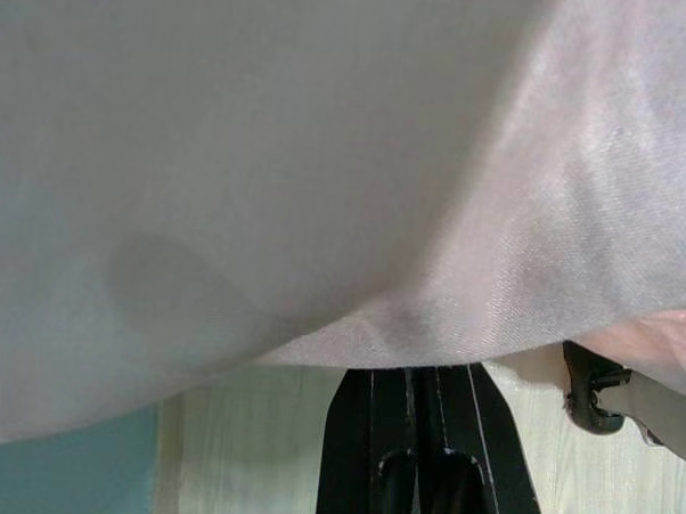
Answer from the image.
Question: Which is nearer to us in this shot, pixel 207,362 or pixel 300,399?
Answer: Closer: pixel 207,362

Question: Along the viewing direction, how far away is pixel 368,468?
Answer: Roughly 6.7 cm.

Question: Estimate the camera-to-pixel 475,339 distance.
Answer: Close to 6.8 cm.

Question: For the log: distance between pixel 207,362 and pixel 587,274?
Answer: Around 5.9 cm.

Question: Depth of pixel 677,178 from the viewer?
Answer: Roughly 6.3 cm from the viewpoint.

